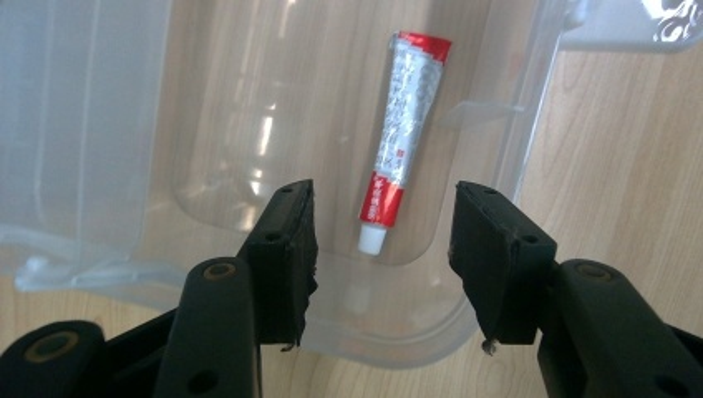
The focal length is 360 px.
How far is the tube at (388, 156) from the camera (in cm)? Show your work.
Physical span ≈ 13.5 cm
Edges: (361, 251), (423, 35)
Apparent span = √((423 − 361)² + (251 − 35)²) = 225 px
Depth = focal length × physical span / apparent span = 360 × 13.5 / 225 = 21.6 cm
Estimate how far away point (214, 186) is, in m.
0.239
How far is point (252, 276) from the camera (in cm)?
7.6
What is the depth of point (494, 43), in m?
0.208
